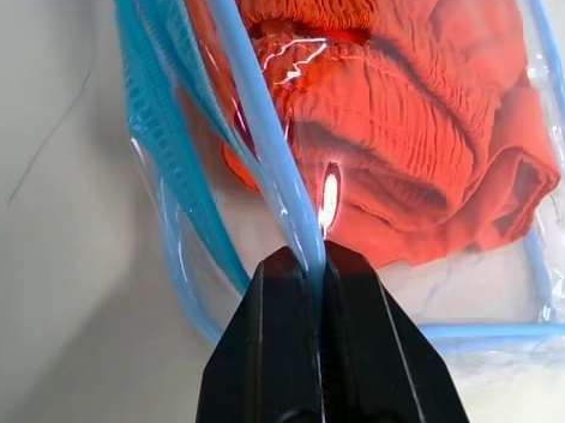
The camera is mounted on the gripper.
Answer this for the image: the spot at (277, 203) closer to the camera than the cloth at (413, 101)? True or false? True.
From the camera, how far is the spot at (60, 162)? Depth: 13.4 cm.
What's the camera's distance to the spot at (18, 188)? That's 12.6 cm.
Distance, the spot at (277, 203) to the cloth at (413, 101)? Looks like 6.4 cm.
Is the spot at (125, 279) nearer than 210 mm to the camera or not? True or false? True.
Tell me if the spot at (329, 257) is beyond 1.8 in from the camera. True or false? True.
